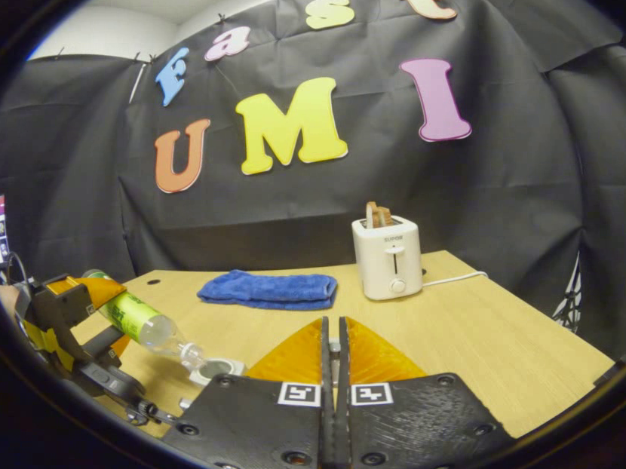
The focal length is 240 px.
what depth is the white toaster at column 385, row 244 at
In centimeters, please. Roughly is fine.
about 43 centimeters
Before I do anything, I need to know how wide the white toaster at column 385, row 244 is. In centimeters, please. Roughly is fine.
about 13 centimeters
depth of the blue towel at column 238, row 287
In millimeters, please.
about 514 millimeters
